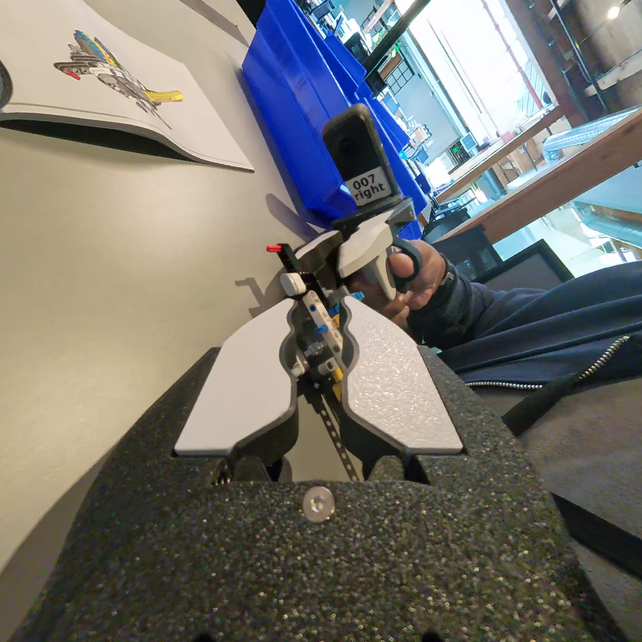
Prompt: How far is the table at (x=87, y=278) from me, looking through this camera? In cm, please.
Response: roughly 12.6 centimetres

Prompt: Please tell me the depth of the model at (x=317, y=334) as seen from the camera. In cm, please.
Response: roughly 18.1 centimetres

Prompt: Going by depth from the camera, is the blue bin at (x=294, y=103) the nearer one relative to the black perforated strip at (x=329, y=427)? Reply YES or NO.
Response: NO

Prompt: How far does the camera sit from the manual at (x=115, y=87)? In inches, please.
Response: roughly 6.6 inches

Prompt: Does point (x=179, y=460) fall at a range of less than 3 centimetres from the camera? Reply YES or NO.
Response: NO

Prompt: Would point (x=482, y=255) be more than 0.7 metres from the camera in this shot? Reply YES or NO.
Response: YES

